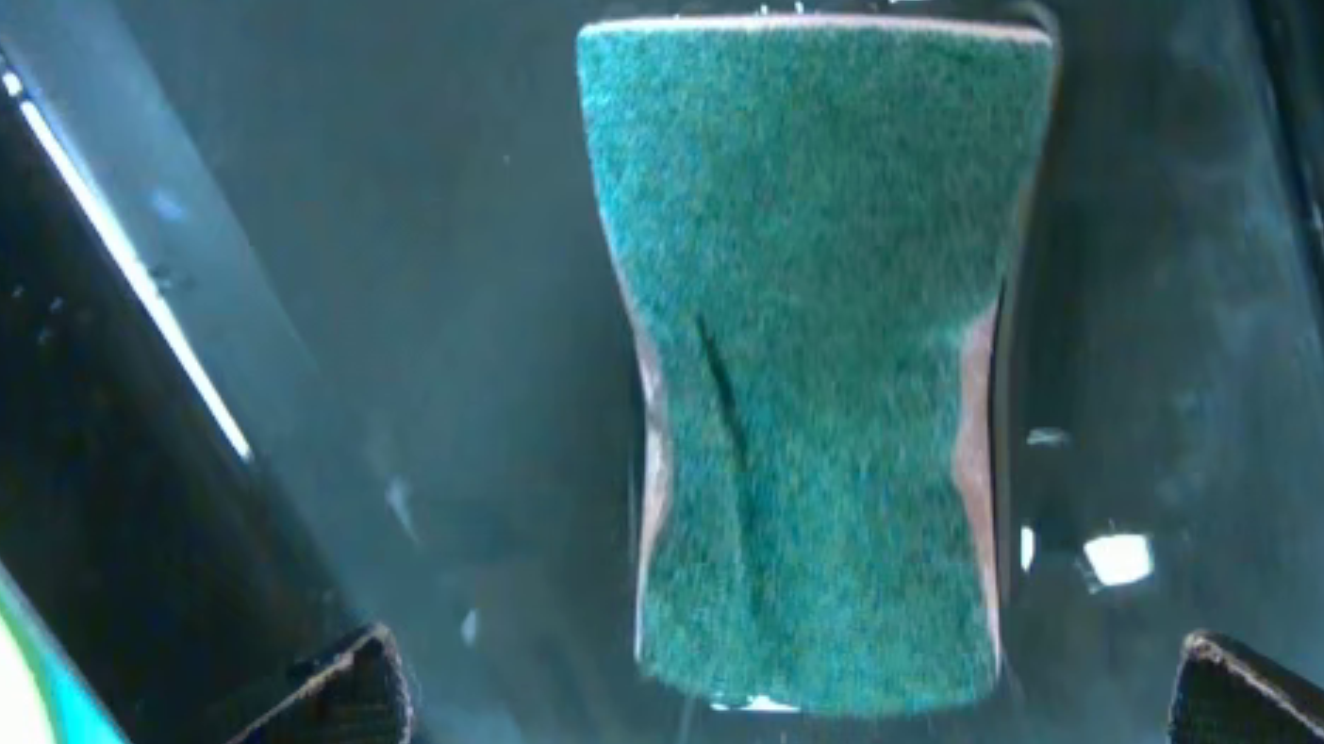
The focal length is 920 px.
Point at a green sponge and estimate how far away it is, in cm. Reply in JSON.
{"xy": [813, 140], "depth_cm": 10.6}
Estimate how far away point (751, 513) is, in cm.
12.1
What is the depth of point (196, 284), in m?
0.146
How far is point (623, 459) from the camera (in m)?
0.151
